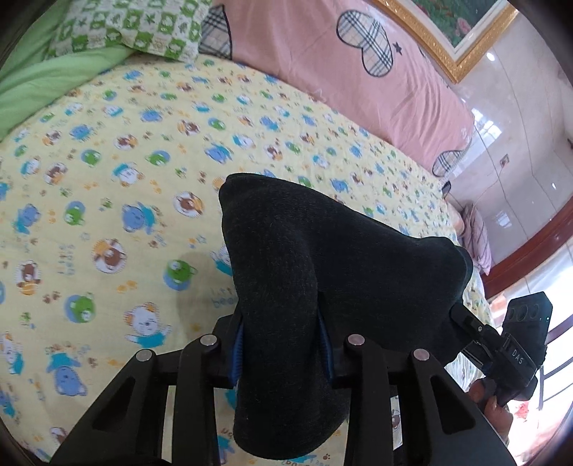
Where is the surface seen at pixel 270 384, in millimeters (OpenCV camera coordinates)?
(-5, 60, 79)

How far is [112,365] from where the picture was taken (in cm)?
10.1

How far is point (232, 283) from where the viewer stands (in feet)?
0.624

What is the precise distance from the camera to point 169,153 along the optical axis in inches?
8.76

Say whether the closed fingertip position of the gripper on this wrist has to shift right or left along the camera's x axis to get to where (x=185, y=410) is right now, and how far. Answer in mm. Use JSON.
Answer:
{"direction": "left", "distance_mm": 26}

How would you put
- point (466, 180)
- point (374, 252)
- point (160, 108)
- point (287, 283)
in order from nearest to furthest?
1. point (287, 283)
2. point (374, 252)
3. point (160, 108)
4. point (466, 180)

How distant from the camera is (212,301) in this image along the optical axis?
6.76 inches

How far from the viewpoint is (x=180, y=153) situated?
0.231m

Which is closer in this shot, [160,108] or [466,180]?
[160,108]

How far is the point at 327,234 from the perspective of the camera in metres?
0.138

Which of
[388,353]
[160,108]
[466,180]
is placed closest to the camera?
[388,353]

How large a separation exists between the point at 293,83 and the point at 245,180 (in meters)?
0.444

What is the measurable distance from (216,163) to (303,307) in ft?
0.721

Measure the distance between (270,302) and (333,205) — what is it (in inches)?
3.26

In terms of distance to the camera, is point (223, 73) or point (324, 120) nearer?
point (223, 73)

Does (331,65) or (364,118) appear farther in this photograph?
(364,118)

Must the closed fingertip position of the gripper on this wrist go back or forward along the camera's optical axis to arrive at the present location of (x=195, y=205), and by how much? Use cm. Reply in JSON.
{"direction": "forward", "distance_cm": 8.2}

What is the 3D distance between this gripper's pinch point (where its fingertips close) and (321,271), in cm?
2.9

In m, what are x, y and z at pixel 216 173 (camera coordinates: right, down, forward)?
(-0.078, -0.079, 0.245)

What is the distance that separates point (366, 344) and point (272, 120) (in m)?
0.384

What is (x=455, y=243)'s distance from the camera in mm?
583

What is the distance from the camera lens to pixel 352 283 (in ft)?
0.445

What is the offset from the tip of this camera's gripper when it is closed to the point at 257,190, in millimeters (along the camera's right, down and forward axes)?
(-15, -66, 4)

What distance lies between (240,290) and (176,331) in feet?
0.272

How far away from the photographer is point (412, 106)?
0.501 metres

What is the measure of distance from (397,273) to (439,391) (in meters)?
0.107

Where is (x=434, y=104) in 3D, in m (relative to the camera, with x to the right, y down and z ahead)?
(0.517, -0.459, 0.504)
